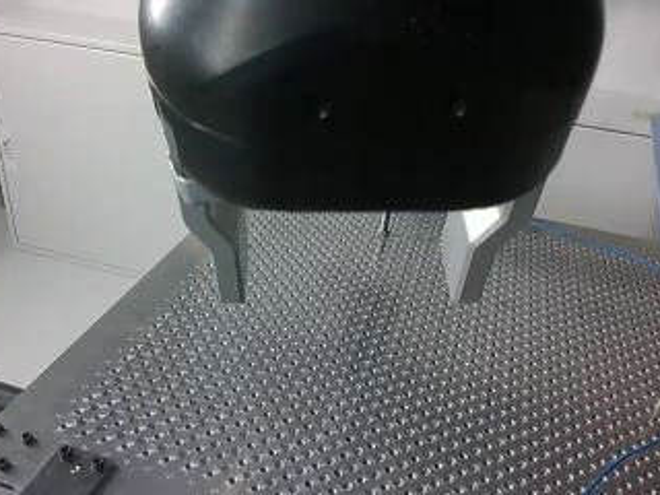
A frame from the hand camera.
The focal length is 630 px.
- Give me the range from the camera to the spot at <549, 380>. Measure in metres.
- roughly 0.668 metres
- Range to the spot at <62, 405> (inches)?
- roughly 22.1 inches
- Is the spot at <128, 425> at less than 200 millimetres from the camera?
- no
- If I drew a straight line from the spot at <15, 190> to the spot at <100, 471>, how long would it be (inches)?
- roughly 64.8 inches
